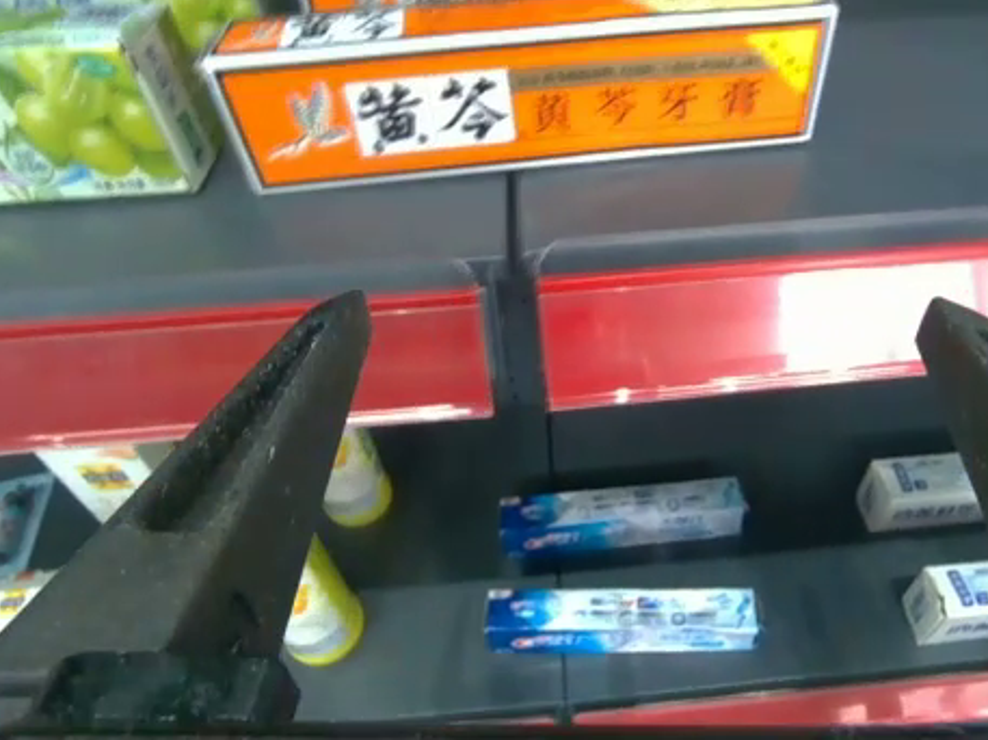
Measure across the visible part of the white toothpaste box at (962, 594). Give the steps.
True size ≈ 5.4 cm
Edges: (960, 565), (967, 639)
Size in the image = √((967 - 960)² + (639 - 565)²) = 74 px
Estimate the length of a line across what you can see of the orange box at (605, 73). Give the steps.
True size ≈ 18.9 cm
Edges: (220, 109), (825, 54)
Size in the image = √((825 - 220)² + (109 - 54)²) = 607 px
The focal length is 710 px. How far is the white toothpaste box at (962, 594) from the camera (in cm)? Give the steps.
Depth = focal length × true size / size in the image = 710 × 5.4 / 74 = 51.8 cm
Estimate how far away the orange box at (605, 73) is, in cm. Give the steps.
Depth = focal length × true size / size in the image = 710 × 18.9 / 607 = 22.1 cm
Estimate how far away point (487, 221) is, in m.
0.22
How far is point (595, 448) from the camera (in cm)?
67.9
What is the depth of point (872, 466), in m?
0.61
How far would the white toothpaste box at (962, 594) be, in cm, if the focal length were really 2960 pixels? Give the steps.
Depth = focal length × true size / size in the image = 2960 × 5.4 / 74 = 216.0 cm
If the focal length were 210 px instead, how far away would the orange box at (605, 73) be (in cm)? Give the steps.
Depth = focal length × true size / size in the image = 210 × 18.9 / 607 = 6.5 cm
